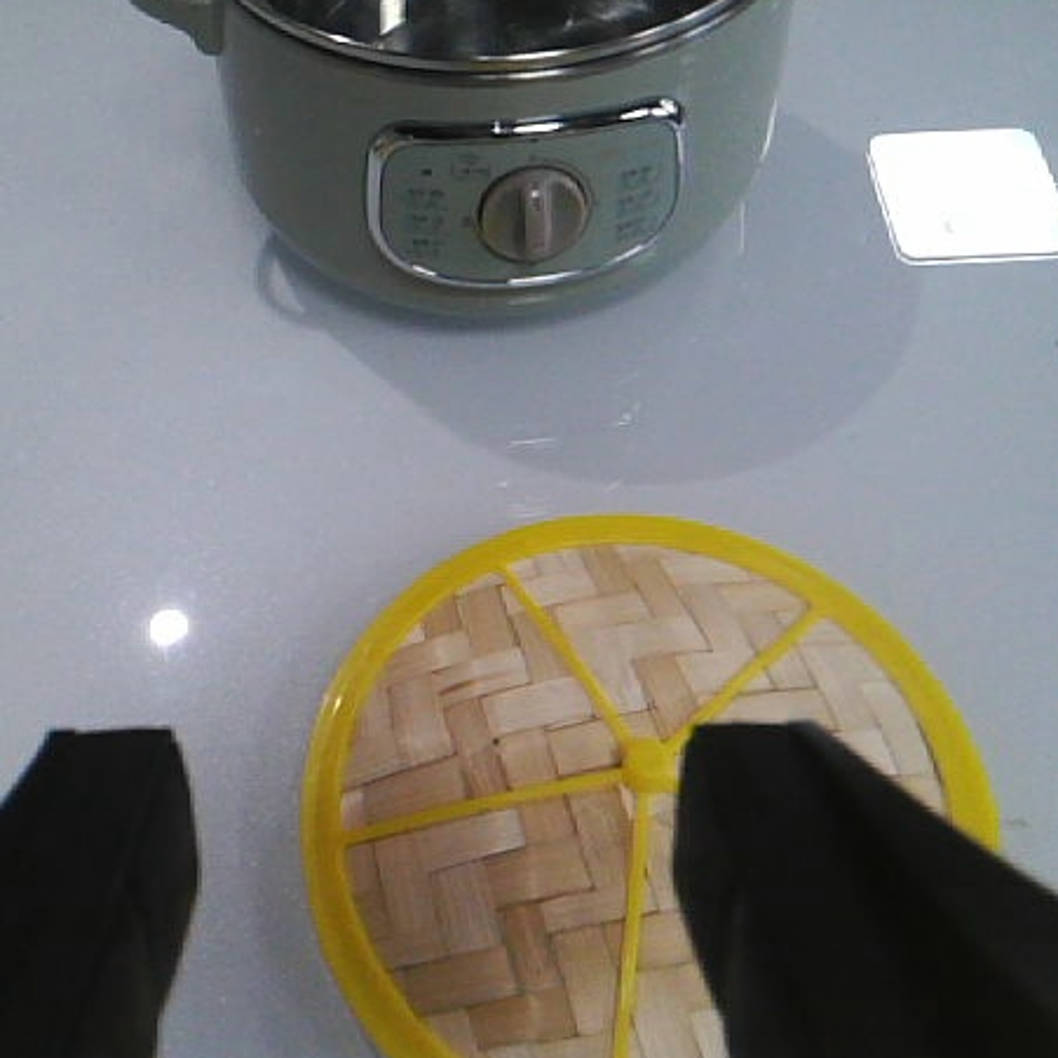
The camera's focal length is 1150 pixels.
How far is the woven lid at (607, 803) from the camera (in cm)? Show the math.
True size ≈ 21.9 cm
Opposite edges: (368, 1030), (837, 586)
Size in pixels = sqrt((837 - 368)^2 + (1030 - 586)^2) = 646 px
Depth = focal length * true size / size in pixels = 1150 * 21.9 / 646 = 39.0 cm
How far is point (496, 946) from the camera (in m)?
0.34
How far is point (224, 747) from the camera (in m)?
0.42
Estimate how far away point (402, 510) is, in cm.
46.9
